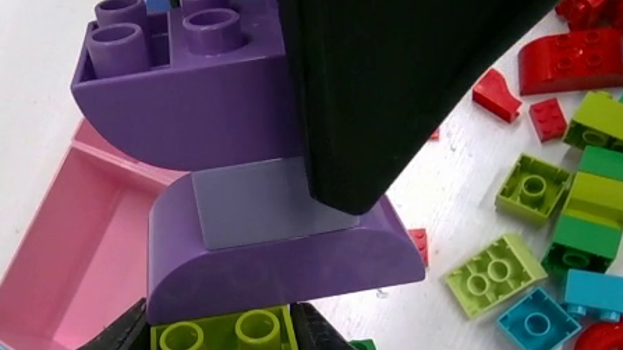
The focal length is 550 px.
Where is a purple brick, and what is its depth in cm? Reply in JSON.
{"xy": [194, 112], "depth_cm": 8.9}
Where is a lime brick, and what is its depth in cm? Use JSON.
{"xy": [531, 193], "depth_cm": 33.6}
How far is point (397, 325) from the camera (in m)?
0.355
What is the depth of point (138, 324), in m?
0.123
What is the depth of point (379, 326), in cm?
35.9
